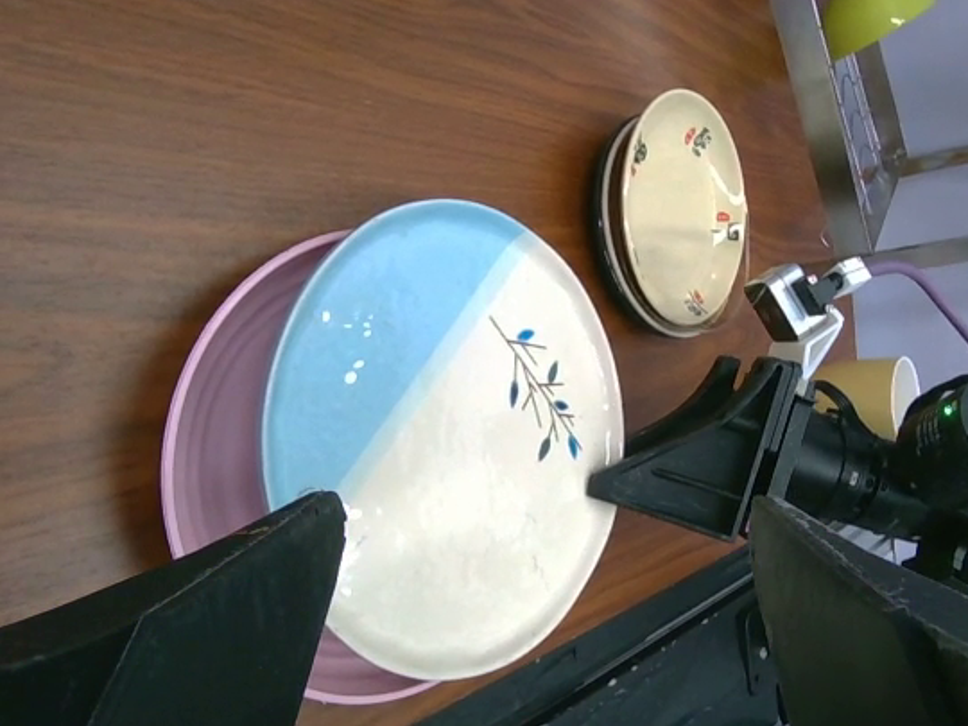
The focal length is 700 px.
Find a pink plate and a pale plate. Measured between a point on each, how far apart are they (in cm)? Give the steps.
Pink plate: at (210, 445), depth ≈ 24.8 cm
Pale plate: at (447, 386), depth ≈ 30.4 cm
Gap across the image ≈ 7.7 cm
Depth gap = 30.4 - 24.8 = 5.6 cm
Total distance = √(gap across the image² + depth gap²) = √(7.7² + 5.6²) = 9.5 cm
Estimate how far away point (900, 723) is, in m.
0.079
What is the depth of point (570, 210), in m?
0.432
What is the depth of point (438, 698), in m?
0.341
